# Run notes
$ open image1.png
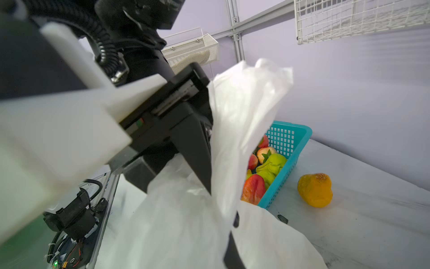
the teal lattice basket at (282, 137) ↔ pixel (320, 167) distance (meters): 0.120
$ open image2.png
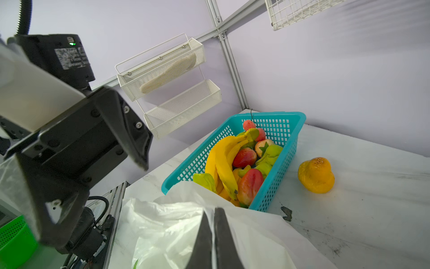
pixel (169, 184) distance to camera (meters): 0.407
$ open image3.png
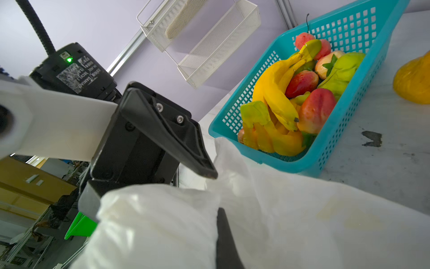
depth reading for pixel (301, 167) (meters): 0.178
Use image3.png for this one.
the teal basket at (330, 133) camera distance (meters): 0.181
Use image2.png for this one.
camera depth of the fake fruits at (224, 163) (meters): 0.366
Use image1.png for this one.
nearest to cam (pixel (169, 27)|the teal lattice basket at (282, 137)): pixel (169, 27)
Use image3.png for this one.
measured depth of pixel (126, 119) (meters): 0.108
